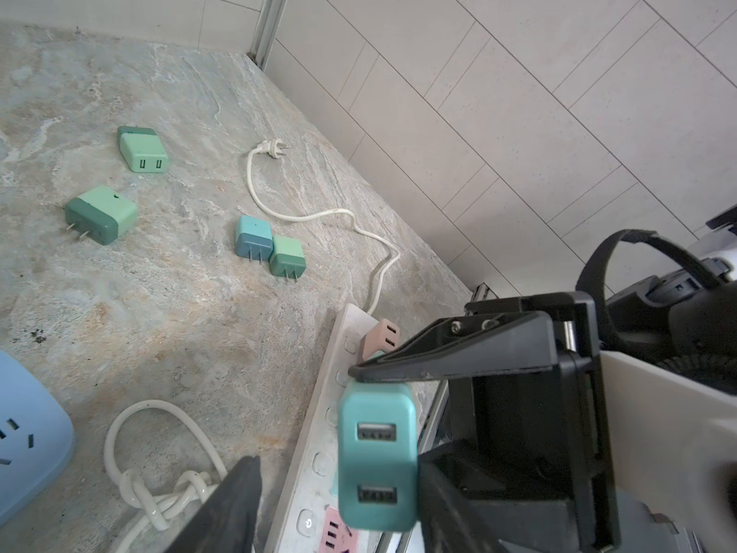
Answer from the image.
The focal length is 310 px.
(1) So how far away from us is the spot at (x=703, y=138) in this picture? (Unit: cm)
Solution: 52.9cm or so.
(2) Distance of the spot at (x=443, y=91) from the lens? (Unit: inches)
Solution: It's roughly 25.0in from the lens.
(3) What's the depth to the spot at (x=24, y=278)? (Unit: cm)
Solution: Depth: 22.9cm.
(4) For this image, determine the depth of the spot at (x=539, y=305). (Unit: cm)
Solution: Its depth is about 15.2cm.
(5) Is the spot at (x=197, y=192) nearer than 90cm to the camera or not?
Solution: Yes
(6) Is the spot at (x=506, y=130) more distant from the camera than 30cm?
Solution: Yes
